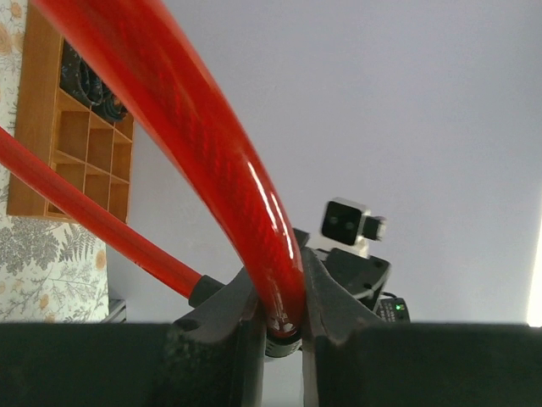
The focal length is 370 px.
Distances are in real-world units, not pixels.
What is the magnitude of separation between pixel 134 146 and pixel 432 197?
0.650 metres

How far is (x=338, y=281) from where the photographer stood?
0.311 metres

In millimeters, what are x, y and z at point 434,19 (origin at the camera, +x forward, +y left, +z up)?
(724, -334, 377)

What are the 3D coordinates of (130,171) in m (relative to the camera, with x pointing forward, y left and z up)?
(0.751, 0.282, 0.064)

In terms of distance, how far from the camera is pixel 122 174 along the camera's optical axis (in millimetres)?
733

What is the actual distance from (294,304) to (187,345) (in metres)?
0.062

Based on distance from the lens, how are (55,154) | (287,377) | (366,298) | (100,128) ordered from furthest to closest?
(287,377)
(100,128)
(55,154)
(366,298)

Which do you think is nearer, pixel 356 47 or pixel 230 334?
pixel 230 334

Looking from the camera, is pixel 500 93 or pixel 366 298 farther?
pixel 500 93

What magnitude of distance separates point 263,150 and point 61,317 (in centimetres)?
47.8

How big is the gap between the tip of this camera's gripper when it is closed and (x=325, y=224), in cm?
24.4

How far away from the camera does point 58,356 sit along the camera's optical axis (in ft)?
0.108

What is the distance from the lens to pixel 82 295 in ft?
2.183

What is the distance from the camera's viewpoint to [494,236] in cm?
77.3

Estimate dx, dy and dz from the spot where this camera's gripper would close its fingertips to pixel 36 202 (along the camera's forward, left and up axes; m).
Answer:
(0.335, 0.308, 0.022)

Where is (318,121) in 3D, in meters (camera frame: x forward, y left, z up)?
(0.771, -0.103, 0.173)

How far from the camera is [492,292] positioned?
31.14 inches

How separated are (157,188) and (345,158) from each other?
41.3 cm

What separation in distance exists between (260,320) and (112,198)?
69.8cm

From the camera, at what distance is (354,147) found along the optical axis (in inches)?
30.37

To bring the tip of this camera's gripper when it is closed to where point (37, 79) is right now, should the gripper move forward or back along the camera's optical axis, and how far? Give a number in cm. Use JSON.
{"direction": "forward", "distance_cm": 35.2}

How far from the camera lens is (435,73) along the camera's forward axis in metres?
0.738

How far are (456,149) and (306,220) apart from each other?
357 mm

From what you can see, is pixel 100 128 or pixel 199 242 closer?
pixel 100 128

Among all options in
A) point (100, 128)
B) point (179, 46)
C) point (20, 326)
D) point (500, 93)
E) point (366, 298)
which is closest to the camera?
point (20, 326)

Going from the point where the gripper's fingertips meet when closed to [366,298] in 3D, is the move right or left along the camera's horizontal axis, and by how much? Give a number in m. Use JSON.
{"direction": "right", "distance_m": 0.078}

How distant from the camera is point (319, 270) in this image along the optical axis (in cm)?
11.2
